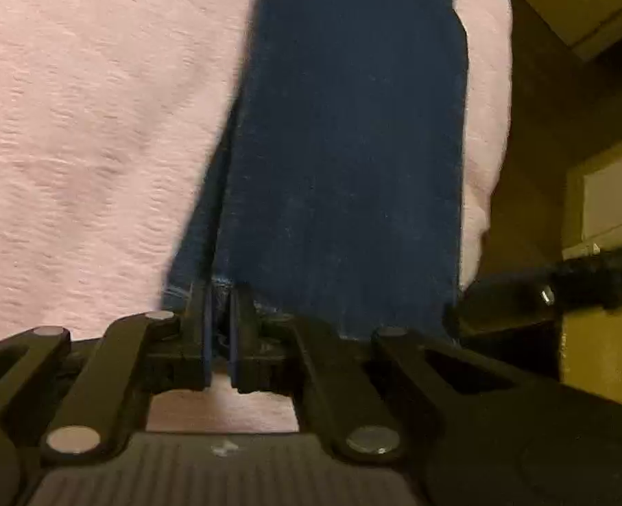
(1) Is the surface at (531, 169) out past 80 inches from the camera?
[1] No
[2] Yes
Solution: [1] No
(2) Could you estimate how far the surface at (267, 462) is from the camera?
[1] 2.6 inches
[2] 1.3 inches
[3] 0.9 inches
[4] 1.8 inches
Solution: [1] 2.6 inches
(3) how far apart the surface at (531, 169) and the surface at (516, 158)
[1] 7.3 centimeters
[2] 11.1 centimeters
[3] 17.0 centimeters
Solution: [1] 7.3 centimeters
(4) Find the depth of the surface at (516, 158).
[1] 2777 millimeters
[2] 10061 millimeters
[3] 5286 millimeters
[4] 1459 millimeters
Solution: [4] 1459 millimeters
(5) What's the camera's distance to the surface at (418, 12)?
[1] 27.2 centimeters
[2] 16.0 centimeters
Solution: [1] 27.2 centimeters
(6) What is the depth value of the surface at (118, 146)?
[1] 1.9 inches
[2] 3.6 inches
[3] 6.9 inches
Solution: [3] 6.9 inches
